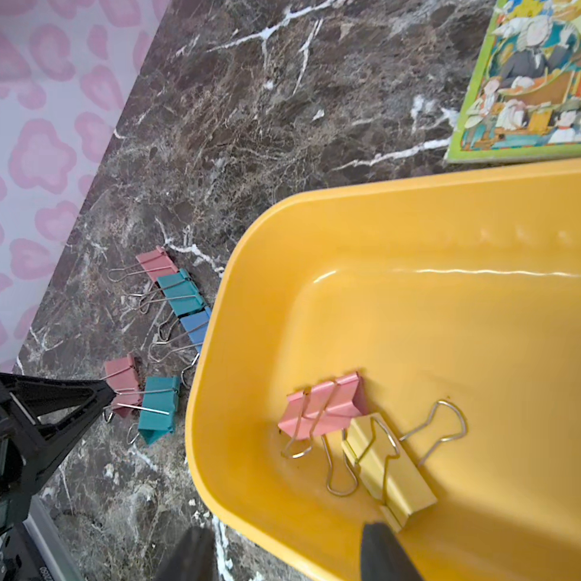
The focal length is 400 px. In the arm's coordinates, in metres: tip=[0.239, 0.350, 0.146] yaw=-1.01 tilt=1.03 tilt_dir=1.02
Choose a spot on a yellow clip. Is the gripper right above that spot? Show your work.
Yellow clip: pixel (389, 474)
Going straight down, the gripper lands at: (439, 531)
Gap right in the image: about -0.016 m
Gap up in the image: about 0.023 m
Image right, in the arm's axes = (cos(yaw), sin(yaw)) = (cos(-1.01), sin(-1.01)) = (0.532, -0.847)
Image up, in the arm's axes = (-sin(yaw), cos(yaw)) = (0.847, 0.532)
Move = gap right * image right + gap up * image up = -0.016 * (0.532, -0.847) + 0.023 * (0.847, 0.532) = (0.011, 0.026) m
Goal = tip + move = (0.239, 0.350) + (0.011, 0.026) = (0.250, 0.376) m
Length of the move = sqrt(0.011^2 + 0.026^2) = 0.028 m
Lined up (within 0.02 m)? 0.028 >= 0.02, so no
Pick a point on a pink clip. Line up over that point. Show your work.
Pink clip: pixel (120, 375)
Going straight down, the gripper lands at: (439, 531)
Gap right in the image: about -0.269 m
Gap up in the image: about 0.113 m
Image right, in the arm's axes = (cos(yaw), sin(yaw)) = (cos(-1.01), sin(-1.01)) = (0.532, -0.847)
Image up, in the arm's axes = (-sin(yaw), cos(yaw)) = (0.847, 0.532)
Move = gap right * image right + gap up * image up = -0.269 * (0.532, -0.847) + 0.113 * (0.847, 0.532) = (-0.047, 0.288) m
Goal = tip + move = (0.239, 0.350) + (-0.047, 0.288) = (0.192, 0.638) m
Length of the move = sqrt((-0.047)^2 + 0.288^2) = 0.292 m
Already lined up (within 0.02 m)? 0.292 >= 0.02, so no
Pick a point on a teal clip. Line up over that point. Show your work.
Teal clip: pixel (160, 393)
Going straight down, the gripper lands at: (439, 531)
Gap right in the image: about -0.211 m
Gap up in the image: about 0.090 m
Image right, in the arm's axes = (cos(yaw), sin(yaw)) = (cos(-1.01), sin(-1.01)) = (0.532, -0.847)
Image up, in the arm's axes = (-sin(yaw), cos(yaw)) = (0.847, 0.532)
Move = gap right * image right + gap up * image up = -0.211 * (0.532, -0.847) + 0.090 * (0.847, 0.532) = (-0.036, 0.227) m
Goal = tip + move = (0.239, 0.350) + (-0.036, 0.227) = (0.203, 0.577) m
Length of the move = sqrt((-0.036)^2 + 0.227^2) = 0.230 m
Already lined up (within 0.02 m)? 0.230 >= 0.02, so no
